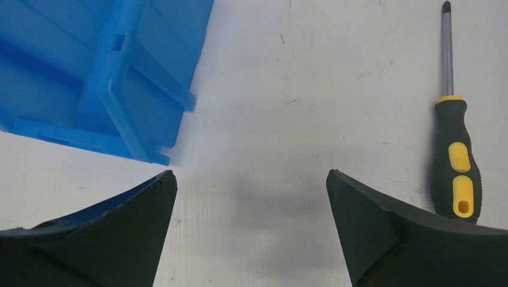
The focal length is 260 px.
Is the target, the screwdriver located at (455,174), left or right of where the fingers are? Hmm, right.
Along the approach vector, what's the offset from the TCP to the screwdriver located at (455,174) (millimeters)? 20 millimeters or so.
